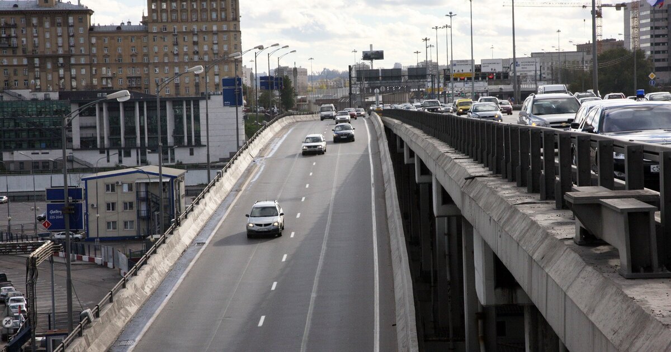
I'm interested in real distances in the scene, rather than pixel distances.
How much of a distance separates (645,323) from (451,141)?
68.6ft

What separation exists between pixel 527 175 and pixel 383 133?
190ft

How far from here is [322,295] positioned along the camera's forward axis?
27.0 metres

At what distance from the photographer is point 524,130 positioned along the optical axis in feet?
44.0

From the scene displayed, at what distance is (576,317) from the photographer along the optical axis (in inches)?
289

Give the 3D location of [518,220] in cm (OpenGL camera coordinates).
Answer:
(243, -60, -1069)

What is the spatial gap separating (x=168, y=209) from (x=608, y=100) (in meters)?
51.2

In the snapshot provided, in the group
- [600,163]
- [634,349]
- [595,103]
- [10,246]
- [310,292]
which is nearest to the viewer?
[634,349]

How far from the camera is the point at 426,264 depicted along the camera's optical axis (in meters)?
43.0

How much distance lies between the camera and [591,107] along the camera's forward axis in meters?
18.3

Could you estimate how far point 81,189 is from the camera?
1900 inches

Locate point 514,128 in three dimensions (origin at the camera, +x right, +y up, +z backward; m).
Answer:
(3.14, 0.84, -14.12)

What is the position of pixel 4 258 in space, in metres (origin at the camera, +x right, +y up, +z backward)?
(-30.10, -7.49, -73.12)

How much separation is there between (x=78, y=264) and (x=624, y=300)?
64.7 metres

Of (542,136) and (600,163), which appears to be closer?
(600,163)

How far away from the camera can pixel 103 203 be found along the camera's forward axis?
6831 centimetres

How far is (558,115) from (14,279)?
2019 inches

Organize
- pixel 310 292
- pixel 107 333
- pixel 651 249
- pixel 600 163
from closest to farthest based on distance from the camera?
pixel 651 249, pixel 600 163, pixel 107 333, pixel 310 292

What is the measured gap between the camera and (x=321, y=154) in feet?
214

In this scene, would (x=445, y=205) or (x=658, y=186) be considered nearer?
(x=658, y=186)

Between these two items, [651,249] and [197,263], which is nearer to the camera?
[651,249]

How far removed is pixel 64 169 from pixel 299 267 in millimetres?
10047

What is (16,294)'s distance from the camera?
55.9m
